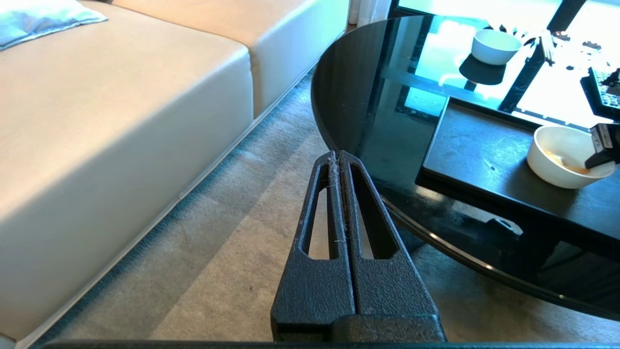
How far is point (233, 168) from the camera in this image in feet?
3.729

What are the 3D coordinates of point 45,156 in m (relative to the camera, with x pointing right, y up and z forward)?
(-0.446, 0.044, 0.532)

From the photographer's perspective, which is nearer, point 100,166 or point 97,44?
point 100,166

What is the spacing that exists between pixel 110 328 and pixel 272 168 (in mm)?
653

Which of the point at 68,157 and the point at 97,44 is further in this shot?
the point at 97,44

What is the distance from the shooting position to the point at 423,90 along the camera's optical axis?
71.7cm

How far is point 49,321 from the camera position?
62.6cm

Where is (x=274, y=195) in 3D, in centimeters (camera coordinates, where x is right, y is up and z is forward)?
(-11.6, -4.6, 106.0)

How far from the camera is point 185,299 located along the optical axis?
809 mm

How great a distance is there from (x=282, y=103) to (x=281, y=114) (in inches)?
2.94

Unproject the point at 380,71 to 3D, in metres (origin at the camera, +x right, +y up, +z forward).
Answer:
(0.170, 0.266, 0.763)

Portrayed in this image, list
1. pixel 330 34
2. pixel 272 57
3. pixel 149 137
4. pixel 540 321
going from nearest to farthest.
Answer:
1. pixel 149 137
2. pixel 540 321
3. pixel 272 57
4. pixel 330 34

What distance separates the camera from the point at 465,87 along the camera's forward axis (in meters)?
0.733

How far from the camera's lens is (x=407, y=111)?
657 mm

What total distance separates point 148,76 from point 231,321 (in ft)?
2.007

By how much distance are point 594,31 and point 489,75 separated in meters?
1.581

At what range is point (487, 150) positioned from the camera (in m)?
0.573

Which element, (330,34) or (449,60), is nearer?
(449,60)

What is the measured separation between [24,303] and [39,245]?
0.121 metres

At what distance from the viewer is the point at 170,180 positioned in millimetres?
787

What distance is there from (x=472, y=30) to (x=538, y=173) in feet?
2.130

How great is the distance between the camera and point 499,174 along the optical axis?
1.744 ft

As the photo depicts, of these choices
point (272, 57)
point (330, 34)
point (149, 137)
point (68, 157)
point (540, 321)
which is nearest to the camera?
point (68, 157)
